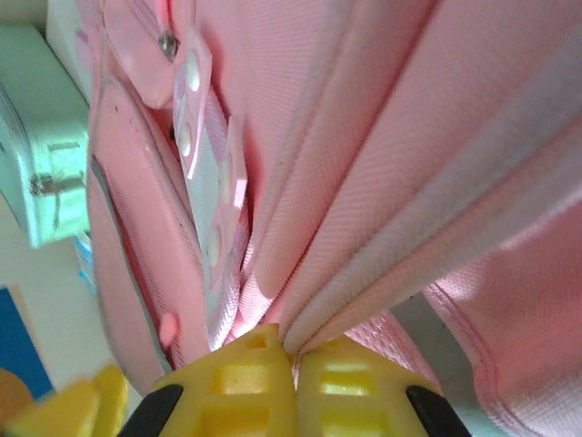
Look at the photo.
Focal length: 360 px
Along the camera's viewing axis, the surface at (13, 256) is 68 cm out.
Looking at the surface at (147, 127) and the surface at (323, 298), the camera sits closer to the surface at (323, 298).
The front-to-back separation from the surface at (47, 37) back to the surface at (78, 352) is 20 cm.
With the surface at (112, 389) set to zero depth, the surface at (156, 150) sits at -5 cm.
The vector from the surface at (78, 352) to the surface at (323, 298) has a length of 77 cm.
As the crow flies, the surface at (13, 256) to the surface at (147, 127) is 66 cm.
